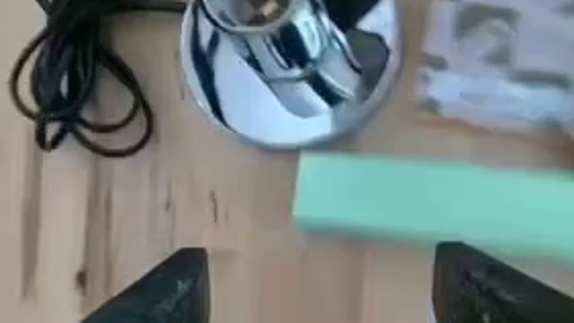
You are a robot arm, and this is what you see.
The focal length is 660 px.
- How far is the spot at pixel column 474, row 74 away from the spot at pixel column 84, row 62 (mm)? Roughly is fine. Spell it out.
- One hundred seventy-eight millimetres
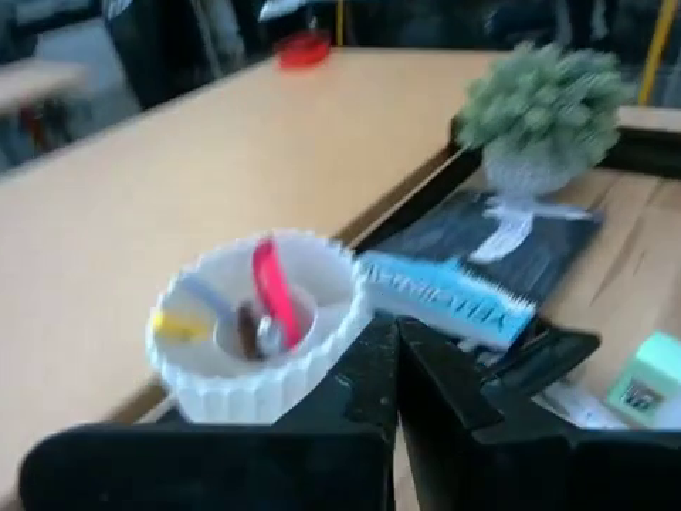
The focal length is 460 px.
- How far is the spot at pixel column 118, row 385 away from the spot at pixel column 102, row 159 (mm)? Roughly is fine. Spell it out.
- Six hundred millimetres
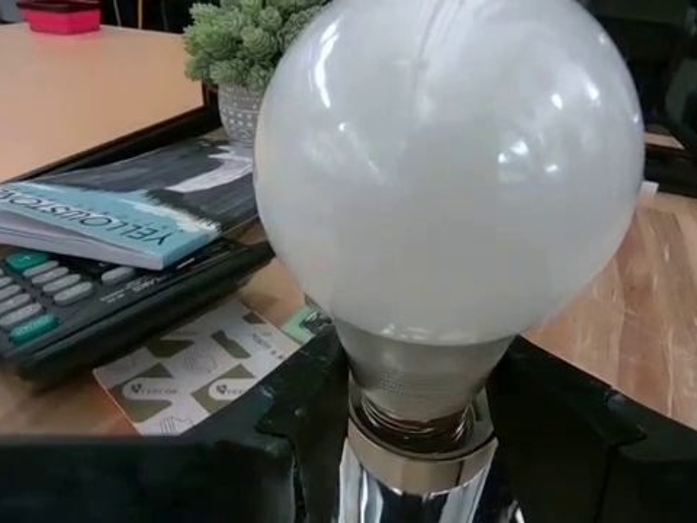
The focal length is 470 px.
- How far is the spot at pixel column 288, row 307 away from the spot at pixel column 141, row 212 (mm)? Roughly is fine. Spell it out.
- One hundred one millimetres
